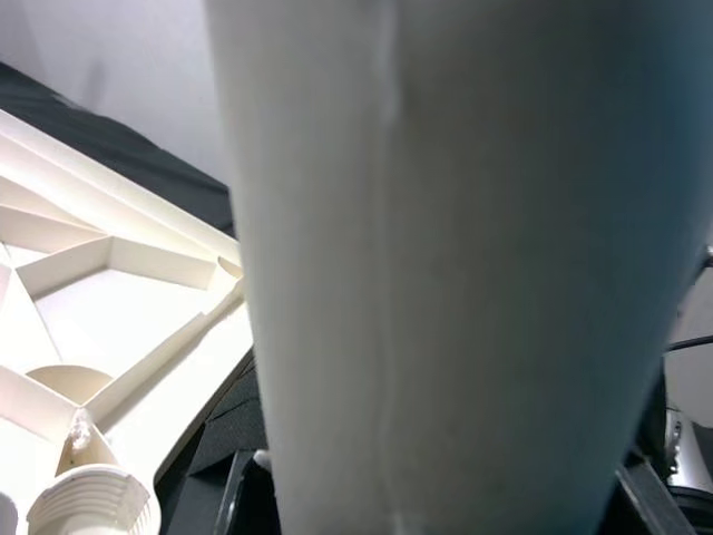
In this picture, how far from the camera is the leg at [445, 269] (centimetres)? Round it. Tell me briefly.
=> 5 cm or so.
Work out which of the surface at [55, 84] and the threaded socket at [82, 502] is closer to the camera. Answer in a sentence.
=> The threaded socket at [82, 502] is closer.
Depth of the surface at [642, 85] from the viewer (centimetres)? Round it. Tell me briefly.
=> Depth: 4 cm.
